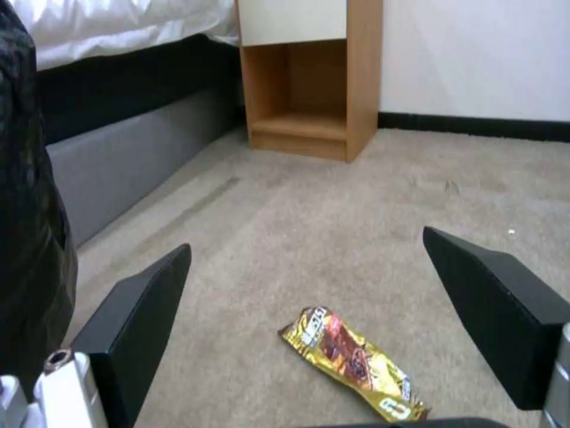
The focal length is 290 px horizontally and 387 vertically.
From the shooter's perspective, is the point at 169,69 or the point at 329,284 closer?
the point at 329,284

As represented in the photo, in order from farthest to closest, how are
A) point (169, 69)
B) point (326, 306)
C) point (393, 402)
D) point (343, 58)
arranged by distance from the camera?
point (343, 58), point (169, 69), point (326, 306), point (393, 402)

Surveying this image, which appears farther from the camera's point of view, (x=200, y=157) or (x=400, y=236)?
(x=200, y=157)

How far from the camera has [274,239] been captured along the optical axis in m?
0.637

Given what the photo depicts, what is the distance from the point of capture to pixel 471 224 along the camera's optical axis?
0.613 meters

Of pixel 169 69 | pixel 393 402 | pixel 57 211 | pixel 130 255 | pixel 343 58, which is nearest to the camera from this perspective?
pixel 57 211

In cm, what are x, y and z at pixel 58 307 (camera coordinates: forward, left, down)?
(21.7, 16.8, 5.4)

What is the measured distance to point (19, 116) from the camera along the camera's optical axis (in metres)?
0.199

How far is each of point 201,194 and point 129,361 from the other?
794 mm

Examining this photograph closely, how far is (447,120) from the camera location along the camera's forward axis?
101.7cm

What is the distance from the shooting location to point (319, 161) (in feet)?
3.122

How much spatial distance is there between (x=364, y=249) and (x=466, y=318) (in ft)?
1.609

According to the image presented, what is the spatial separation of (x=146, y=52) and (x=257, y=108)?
0.409 metres

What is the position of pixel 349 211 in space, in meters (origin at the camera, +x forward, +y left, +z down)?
(0.698, -0.154, 0.001)

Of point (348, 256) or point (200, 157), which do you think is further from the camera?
point (200, 157)

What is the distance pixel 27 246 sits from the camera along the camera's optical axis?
19.1 centimetres

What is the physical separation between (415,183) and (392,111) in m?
0.413

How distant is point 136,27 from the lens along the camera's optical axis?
0.702 meters

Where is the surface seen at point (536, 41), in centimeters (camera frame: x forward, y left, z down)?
(84.1, -72.8, -36.7)

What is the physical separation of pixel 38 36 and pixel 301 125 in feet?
2.312

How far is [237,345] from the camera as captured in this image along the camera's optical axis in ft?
1.433

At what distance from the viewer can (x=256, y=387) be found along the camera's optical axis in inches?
15.09

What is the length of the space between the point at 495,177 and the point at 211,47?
2.937 ft
